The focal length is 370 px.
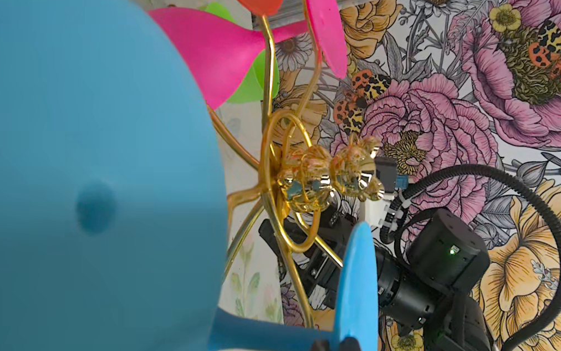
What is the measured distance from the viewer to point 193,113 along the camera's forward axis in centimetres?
8.6

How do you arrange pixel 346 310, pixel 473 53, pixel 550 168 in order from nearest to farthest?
pixel 346 310 < pixel 550 168 < pixel 473 53

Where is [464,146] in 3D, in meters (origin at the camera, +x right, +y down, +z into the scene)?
(0.396, -0.058, 0.747)

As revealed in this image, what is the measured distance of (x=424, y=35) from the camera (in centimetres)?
78.0

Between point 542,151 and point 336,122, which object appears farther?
point 336,122

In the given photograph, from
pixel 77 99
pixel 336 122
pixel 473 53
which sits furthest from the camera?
pixel 336 122

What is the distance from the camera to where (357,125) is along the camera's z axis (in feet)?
2.771

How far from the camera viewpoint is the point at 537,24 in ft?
2.249

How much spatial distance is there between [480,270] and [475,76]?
51.9 cm

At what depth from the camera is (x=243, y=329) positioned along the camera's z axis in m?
0.098

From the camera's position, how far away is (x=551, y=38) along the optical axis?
67.6 centimetres

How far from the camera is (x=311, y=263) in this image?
377 millimetres

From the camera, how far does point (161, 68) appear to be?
2.98 inches

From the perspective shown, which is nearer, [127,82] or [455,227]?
[127,82]

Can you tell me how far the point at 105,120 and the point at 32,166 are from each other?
0.045 ft

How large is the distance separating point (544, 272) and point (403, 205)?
20.47 inches

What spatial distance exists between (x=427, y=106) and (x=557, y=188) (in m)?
0.301

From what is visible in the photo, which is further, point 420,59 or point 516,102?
point 420,59

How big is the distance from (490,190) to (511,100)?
0.593 feet

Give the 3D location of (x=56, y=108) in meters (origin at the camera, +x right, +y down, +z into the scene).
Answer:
(-0.033, -0.010, 0.062)

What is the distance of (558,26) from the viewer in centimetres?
67.0

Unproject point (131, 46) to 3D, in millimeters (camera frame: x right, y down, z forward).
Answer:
(-26, -21, 70)

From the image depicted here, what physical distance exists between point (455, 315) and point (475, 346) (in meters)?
0.037
